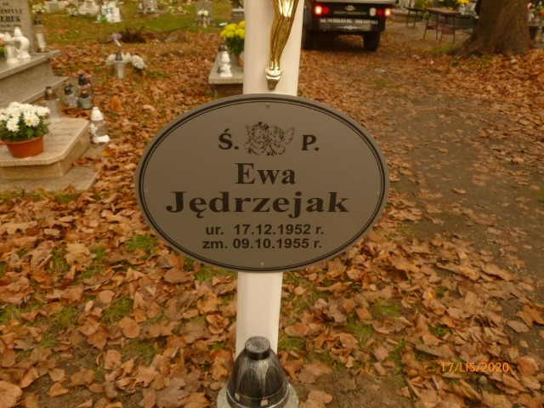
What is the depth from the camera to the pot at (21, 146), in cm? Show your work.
Edge pixels: (4, 144), (43, 138)
Physical size parallel to the image plane ≈ 19.9 cm
Size in pixels = sqrt((43 - 4)^2 + (144 - 138)^2) = 39 px
Focal length ≈ 440 px
Distance = focal length * physical size / size in pixels = 440 * 19.9 / 39 = 224.5 cm
